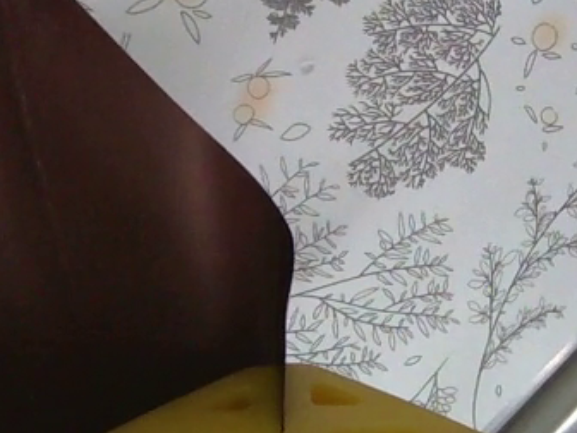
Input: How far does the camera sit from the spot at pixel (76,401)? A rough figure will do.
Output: roughly 19 cm
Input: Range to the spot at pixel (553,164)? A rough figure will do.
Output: roughly 22 cm
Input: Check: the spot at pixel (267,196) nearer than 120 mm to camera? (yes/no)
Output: no
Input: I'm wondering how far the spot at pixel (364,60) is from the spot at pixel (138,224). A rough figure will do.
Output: roughly 8 cm
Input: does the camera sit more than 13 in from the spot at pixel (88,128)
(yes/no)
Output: no
